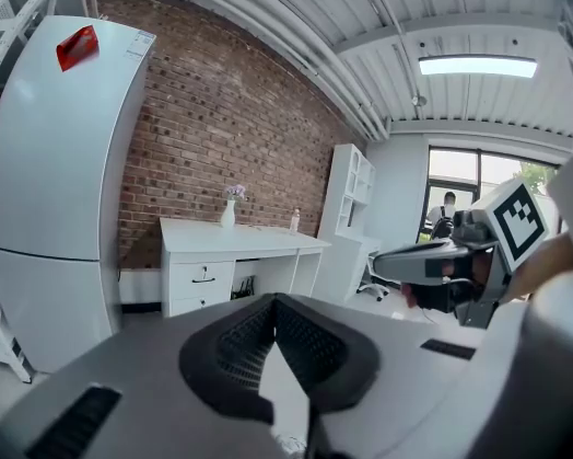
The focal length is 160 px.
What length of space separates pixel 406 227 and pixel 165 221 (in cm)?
317.9

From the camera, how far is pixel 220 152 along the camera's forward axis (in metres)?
1.124

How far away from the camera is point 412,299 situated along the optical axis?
0.171m

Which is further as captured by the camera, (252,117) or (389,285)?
(389,285)

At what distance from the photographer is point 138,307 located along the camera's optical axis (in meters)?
0.898

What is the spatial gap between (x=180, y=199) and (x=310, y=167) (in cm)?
143.5

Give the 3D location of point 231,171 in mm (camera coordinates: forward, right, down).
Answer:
(1229, -441, -463)

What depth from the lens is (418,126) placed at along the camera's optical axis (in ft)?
7.343

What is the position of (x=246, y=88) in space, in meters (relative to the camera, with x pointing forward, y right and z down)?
(1.091, -0.325, -1.192)

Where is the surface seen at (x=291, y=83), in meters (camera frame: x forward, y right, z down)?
(1.378, 0.075, -1.533)

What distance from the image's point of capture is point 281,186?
1640 millimetres

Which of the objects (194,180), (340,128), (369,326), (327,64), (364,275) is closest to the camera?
(369,326)

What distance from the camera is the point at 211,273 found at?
755 mm

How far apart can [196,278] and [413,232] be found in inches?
119.66

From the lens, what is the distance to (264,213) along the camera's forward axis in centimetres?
156.9

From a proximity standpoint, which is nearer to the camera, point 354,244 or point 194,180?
point 194,180

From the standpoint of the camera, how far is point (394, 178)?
2.587 m

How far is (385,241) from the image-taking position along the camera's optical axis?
8.687 feet

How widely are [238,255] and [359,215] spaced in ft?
7.665

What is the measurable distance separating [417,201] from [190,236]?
124.31 inches

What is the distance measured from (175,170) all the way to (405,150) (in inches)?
135.53

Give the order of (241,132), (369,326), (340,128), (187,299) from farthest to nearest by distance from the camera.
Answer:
(340,128), (241,132), (187,299), (369,326)

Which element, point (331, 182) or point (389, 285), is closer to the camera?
point (331, 182)
